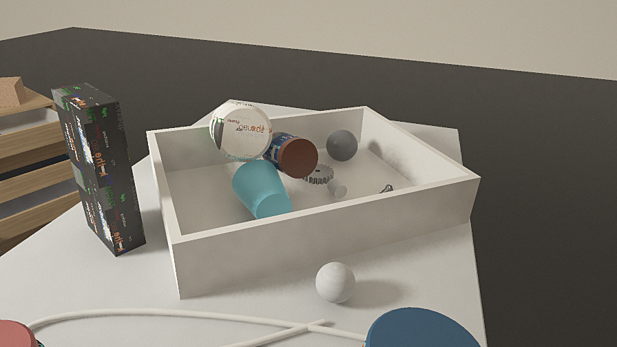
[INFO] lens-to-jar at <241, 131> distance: 54 cm
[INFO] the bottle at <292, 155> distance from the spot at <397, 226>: 17 cm
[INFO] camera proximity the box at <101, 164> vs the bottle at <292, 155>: the box
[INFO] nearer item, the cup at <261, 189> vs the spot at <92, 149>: the spot at <92, 149>
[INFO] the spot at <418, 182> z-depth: 65 cm
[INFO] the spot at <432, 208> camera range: 53 cm
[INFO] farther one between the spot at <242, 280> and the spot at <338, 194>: the spot at <338, 194>
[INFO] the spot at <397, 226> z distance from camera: 52 cm
